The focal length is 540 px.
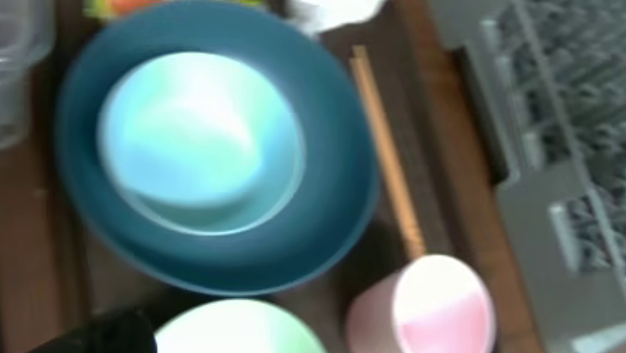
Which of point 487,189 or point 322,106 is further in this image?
point 487,189

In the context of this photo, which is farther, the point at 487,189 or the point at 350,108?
the point at 487,189

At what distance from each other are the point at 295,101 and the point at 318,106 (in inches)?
0.74

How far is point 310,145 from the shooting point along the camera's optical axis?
420 mm

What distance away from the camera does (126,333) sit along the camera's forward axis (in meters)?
0.10

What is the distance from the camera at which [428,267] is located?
341mm

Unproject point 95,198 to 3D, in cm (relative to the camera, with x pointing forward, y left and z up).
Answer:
(31.2, 11.5, -1.1)

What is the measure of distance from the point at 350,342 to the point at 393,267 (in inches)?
2.80

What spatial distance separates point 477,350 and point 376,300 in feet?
0.23

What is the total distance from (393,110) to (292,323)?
22.7cm

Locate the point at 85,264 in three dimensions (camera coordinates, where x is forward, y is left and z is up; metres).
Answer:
(0.341, 0.130, -0.050)

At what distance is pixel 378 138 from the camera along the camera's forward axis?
0.46 meters

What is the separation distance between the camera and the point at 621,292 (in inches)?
15.85

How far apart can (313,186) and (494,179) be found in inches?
7.97

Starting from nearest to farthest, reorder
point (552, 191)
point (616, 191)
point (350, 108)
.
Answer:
point (350, 108) → point (552, 191) → point (616, 191)

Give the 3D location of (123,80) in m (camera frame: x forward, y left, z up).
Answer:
(0.331, 0.108, 0.056)

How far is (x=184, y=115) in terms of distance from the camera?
0.38 meters

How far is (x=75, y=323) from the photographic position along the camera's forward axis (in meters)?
0.33

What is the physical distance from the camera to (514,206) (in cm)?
48.8

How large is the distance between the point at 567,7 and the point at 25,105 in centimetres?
55.8

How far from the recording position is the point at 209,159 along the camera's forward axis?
38.5 centimetres

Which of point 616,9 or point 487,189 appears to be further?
point 616,9

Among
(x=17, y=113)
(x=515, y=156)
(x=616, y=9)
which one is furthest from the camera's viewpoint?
(x=616, y=9)
